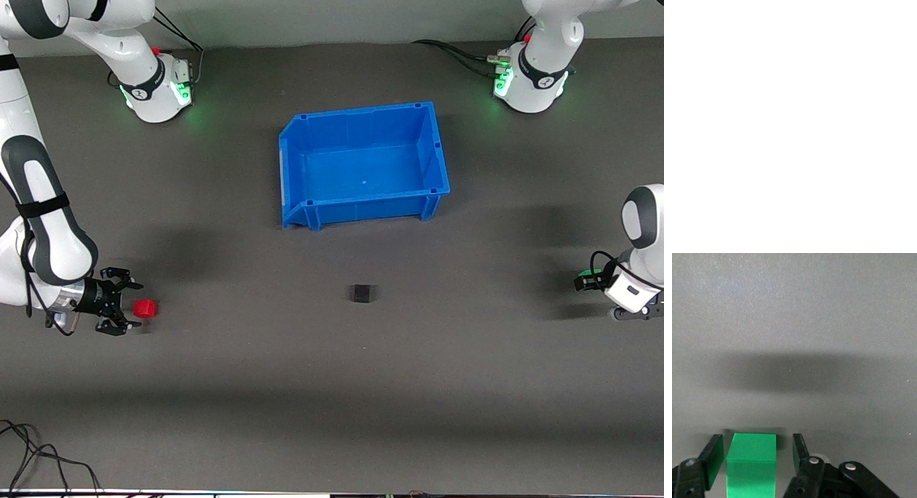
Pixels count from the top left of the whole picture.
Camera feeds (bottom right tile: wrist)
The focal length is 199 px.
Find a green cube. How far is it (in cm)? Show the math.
Position in the image: (751, 462)
Edge pixels: (726, 465), (776, 465)
Size in the image = 776 - 726 = 50 px
True size: about 3.3 cm
Distance = focal length * true size / size in the image = 199 * 3.3 / 50 = 13.1 cm
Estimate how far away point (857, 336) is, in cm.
14.2
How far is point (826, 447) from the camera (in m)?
0.165
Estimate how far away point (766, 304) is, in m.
0.138
